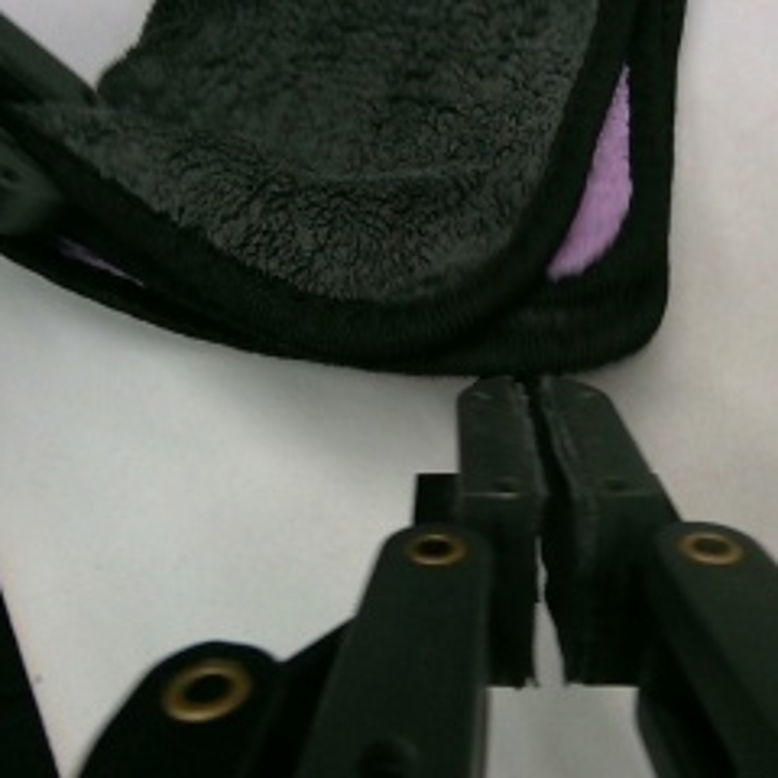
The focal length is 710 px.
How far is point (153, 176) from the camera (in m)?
0.135
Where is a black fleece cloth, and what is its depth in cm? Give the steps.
Location: (322, 166)
Edges: (63, 186), (669, 186)
Size in the image = 669 − 63 = 606 px
Real size ≈ 12.8 cm
Depth = focal length × real size / size in the image = 710 × 12.8 / 606 = 15.0 cm
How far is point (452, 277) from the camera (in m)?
0.124
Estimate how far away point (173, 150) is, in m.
0.139
